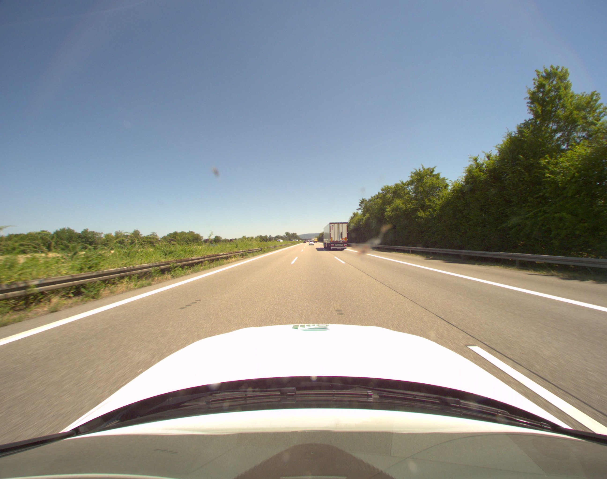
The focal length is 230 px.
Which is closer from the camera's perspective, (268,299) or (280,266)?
(268,299)

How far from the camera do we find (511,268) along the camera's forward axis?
10949mm

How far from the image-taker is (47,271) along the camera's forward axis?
5.54 metres

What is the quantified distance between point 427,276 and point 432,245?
50.4ft

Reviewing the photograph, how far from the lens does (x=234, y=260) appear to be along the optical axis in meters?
17.4

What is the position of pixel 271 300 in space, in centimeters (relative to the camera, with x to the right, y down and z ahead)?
(-96, 161, 597)

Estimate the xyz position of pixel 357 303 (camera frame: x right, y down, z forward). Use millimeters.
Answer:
(1193, 1535, 5395)

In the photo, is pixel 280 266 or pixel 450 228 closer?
pixel 280 266

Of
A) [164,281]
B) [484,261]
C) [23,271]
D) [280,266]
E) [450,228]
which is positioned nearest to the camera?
[23,271]

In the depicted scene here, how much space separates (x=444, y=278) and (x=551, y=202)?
8.75 metres

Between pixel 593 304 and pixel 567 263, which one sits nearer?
pixel 593 304

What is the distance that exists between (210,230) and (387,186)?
29416 mm

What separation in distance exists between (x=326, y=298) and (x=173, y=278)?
7.03 meters

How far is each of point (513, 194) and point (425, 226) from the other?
1049cm

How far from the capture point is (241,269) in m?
12.4

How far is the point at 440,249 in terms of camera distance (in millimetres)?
17691

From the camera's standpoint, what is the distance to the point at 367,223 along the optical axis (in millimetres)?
47846

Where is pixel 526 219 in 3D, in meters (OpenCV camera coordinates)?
(12.13, -1.02, 12.58)

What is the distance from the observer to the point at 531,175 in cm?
1260

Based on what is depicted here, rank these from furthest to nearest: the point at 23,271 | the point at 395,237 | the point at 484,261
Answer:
the point at 395,237 > the point at 484,261 > the point at 23,271

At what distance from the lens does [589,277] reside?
8.58 meters

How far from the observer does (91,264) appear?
6.85m

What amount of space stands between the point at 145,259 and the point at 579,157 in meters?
20.0
